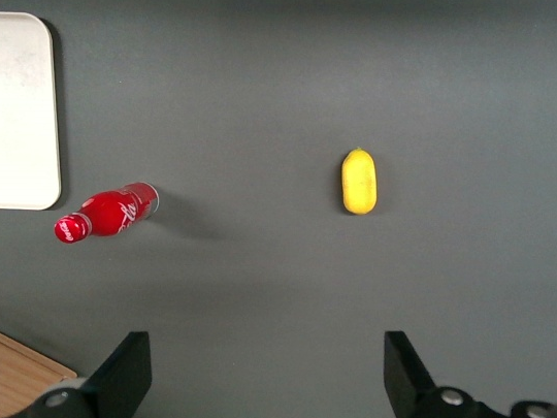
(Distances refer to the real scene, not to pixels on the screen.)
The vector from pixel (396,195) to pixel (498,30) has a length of 260mm.
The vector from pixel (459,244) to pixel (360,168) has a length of 199mm.
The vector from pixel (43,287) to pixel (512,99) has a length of 733mm.
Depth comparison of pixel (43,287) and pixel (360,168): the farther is pixel (43,287).
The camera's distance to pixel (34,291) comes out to 607mm.
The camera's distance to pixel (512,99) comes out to 537mm.
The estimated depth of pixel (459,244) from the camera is 575mm.
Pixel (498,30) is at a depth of 522mm.
